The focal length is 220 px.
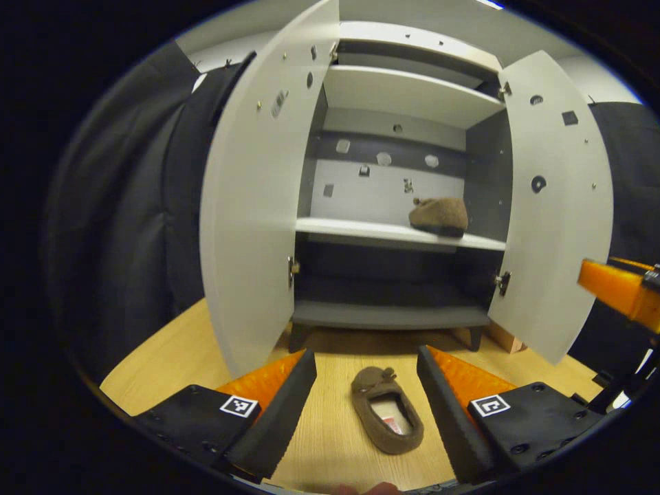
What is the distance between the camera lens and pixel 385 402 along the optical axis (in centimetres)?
25.8

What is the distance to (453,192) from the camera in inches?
23.73

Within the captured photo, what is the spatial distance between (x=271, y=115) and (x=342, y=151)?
1.434 feet

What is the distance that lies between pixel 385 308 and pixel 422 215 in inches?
9.47

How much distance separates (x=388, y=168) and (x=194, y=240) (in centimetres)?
84.9

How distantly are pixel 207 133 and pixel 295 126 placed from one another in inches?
31.45

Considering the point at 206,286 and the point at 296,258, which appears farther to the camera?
the point at 296,258

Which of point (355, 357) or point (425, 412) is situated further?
point (355, 357)

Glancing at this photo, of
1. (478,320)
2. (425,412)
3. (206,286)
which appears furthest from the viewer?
(478,320)

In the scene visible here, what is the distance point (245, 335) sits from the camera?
0.222 metres

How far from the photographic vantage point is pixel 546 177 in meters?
0.232

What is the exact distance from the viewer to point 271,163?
0.248 metres

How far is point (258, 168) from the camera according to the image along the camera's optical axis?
0.216m

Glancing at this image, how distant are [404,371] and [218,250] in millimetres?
421

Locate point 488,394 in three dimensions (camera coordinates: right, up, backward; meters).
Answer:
(0.071, -0.081, -0.061)

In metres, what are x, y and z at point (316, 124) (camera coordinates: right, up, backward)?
(-0.046, 0.344, -0.469)

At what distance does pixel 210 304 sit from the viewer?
0.563 ft

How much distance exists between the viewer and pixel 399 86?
0.408m

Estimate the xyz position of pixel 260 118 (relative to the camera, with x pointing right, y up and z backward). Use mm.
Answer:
(-78, 149, -183)

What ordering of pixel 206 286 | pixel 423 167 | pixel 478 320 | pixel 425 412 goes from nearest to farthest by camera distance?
1. pixel 206 286
2. pixel 425 412
3. pixel 478 320
4. pixel 423 167

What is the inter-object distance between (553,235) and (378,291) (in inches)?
17.01

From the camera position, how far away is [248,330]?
23.0 centimetres
